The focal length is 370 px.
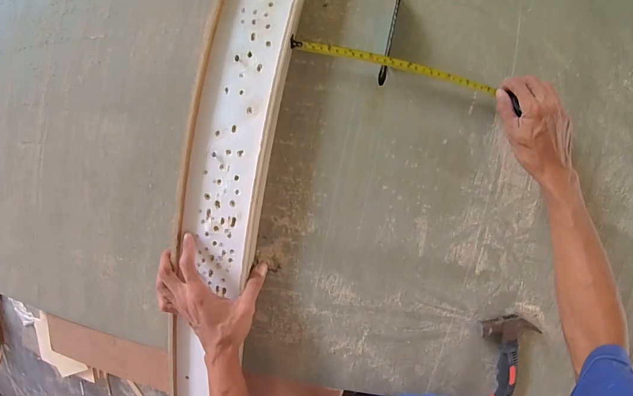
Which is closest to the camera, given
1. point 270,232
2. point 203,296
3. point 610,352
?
point 610,352

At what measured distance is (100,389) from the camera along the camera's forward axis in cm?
139.3

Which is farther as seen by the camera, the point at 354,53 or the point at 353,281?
the point at 353,281

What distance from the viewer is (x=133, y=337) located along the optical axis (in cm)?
52.0

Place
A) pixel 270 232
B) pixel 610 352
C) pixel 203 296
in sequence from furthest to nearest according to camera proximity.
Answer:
pixel 270 232
pixel 203 296
pixel 610 352

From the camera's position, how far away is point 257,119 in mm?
452

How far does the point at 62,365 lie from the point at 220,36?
175.5cm

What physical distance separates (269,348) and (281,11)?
47.3 cm

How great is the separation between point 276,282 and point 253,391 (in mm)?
195

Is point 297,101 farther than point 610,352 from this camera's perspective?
Yes

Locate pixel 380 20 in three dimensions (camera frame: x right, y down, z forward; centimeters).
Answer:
(8.1, -24.1, 44.5)

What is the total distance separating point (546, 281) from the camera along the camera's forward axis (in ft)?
1.52

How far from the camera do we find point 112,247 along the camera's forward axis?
0.51 metres

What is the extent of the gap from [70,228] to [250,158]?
336 millimetres

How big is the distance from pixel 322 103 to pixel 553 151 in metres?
0.29

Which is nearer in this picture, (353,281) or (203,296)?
(203,296)

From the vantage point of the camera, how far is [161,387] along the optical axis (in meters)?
0.53

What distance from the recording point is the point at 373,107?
459 mm

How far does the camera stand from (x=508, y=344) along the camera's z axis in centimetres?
45.6

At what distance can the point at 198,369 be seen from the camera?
0.50 m

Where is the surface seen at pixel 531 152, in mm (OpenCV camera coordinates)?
(247, -64, 373)

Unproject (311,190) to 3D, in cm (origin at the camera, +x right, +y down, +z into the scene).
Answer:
(-0.6, -1.0, 47.7)

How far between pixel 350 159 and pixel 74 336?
574 millimetres
